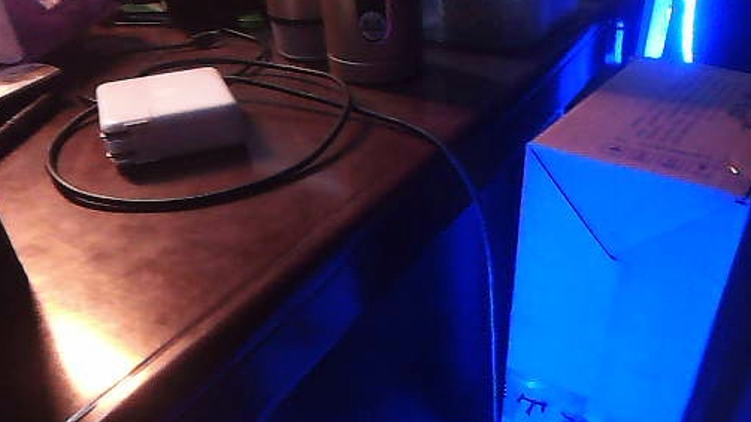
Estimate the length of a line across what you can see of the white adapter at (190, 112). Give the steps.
Actual size ~ 7.9 cm
Edge pixels: (100, 131), (240, 103)
Size in the image = sqrt((240 - 100)**2 + (131 - 103)**2) = 143 px
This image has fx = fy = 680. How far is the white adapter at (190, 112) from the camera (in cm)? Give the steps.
Depth = focal length * actual size / size in the image = 680 * 7.9 / 143 = 37.6 cm
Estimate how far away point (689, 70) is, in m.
0.430
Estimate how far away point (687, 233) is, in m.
0.329
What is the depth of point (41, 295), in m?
0.305
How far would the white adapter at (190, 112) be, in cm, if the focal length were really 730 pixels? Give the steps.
Depth = focal length * actual size / size in the image = 730 * 7.9 / 143 = 40.3 cm
